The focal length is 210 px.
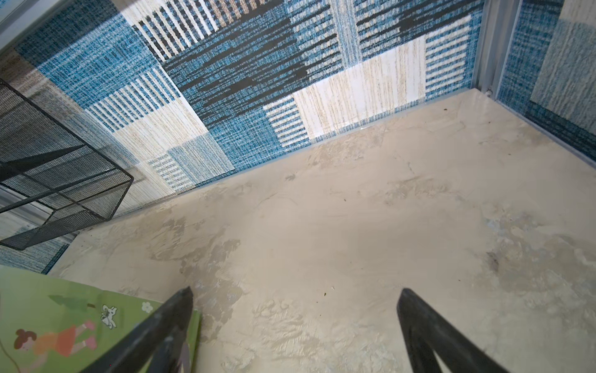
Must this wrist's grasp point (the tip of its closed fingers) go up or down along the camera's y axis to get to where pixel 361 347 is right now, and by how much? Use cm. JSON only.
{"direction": "down", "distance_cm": 10.7}

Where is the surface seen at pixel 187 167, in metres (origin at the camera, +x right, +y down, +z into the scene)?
(-0.282, -0.042, 0.549)

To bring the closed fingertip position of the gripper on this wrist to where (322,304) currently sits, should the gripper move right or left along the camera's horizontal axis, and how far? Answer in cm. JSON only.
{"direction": "right", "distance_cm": 3.4}

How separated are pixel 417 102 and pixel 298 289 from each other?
42.2 cm

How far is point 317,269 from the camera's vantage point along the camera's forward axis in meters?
0.285

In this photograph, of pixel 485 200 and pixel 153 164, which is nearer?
pixel 485 200

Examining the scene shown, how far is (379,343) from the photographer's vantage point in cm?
21.1

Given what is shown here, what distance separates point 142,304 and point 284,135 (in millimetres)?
379

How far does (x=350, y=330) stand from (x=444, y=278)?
4.46 inches

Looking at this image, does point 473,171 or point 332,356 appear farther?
point 473,171

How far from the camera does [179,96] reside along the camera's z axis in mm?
435

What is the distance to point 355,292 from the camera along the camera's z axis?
0.815ft

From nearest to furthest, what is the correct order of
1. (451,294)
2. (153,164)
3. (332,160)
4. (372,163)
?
1. (451,294)
2. (372,163)
3. (332,160)
4. (153,164)

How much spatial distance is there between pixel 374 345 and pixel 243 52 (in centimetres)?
45.2

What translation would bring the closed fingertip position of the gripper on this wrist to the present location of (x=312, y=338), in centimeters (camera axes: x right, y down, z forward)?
(2.1, 11.2, 14.2)

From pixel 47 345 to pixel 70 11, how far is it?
1.488ft

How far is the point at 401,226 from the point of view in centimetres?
27.7

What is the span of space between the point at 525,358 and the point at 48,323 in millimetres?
373

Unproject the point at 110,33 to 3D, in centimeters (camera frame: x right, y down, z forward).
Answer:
(-31.8, -24.2, 36.0)

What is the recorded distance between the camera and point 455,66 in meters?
0.400

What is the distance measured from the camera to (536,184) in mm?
248

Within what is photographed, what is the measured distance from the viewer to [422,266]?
0.239m

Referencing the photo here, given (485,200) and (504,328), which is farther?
(485,200)

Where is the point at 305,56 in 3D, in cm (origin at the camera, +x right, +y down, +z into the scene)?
(2.0, -22.3, 39.0)

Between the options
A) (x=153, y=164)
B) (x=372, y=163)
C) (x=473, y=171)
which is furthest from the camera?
(x=153, y=164)

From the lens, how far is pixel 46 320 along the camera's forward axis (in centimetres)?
15.7

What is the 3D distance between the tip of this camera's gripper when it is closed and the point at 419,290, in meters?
0.198
